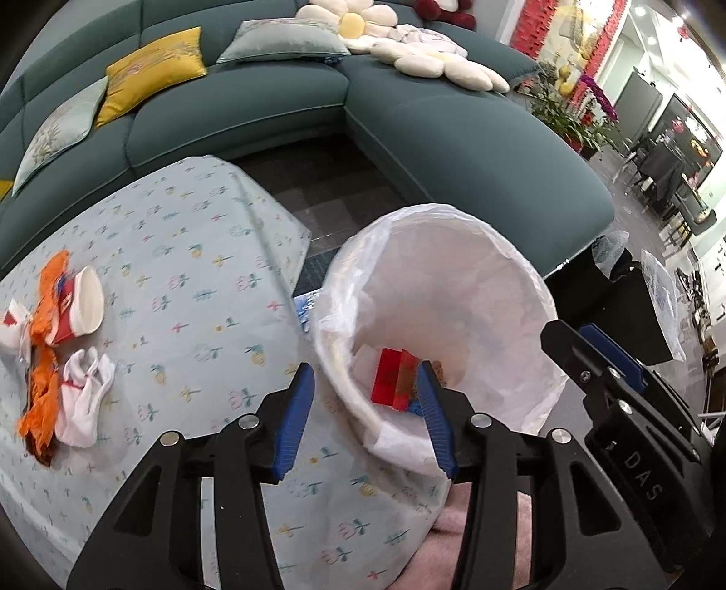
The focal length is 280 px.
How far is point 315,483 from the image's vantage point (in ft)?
0.571

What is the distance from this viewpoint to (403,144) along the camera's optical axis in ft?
1.915

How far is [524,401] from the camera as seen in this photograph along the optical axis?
23.3 cm

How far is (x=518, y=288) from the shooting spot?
0.964 feet

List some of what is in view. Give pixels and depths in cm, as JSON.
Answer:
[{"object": "bench", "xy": [190, 272], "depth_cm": 24.4}, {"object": "bin liner", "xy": [477, 272], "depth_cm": 33.1}]

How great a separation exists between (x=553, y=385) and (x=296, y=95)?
88.3 cm

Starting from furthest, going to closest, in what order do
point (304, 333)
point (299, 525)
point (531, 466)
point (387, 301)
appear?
point (387, 301) → point (304, 333) → point (299, 525) → point (531, 466)

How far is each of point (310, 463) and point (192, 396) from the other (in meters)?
0.111

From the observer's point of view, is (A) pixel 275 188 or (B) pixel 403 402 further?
(A) pixel 275 188

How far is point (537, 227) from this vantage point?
45.6cm

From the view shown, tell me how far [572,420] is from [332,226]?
839 millimetres

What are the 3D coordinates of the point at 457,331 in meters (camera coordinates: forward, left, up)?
(0.404, -0.141, -0.054)

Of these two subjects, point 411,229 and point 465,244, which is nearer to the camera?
point 411,229

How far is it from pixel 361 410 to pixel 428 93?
793mm

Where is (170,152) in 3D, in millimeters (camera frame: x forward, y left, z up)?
(551, 526, 388)

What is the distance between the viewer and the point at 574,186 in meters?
0.551

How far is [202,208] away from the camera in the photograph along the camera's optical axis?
28.6 centimetres

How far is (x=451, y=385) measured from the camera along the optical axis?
1.400 ft
